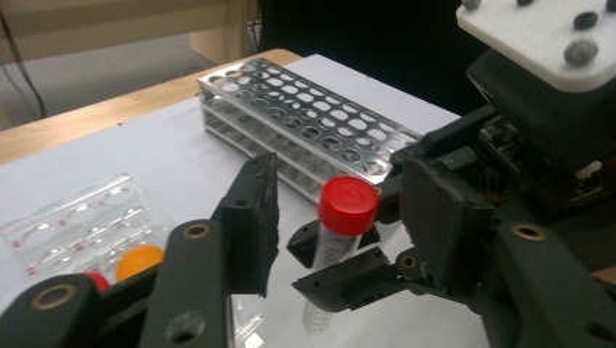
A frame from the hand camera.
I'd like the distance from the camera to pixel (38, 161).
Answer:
approx. 334 millimeters
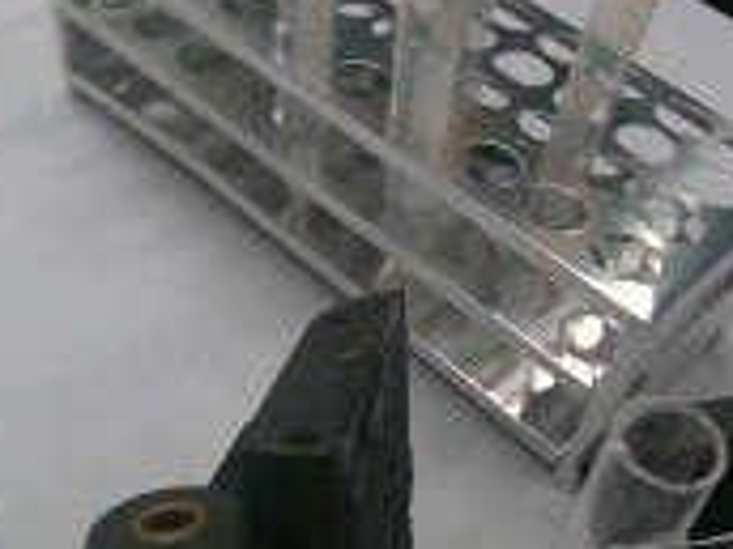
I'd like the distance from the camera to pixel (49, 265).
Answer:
approx. 307 millimeters
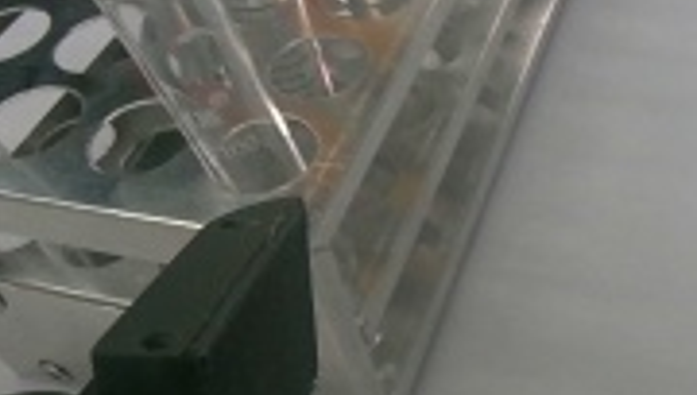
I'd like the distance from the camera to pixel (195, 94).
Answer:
approx. 132 millimeters
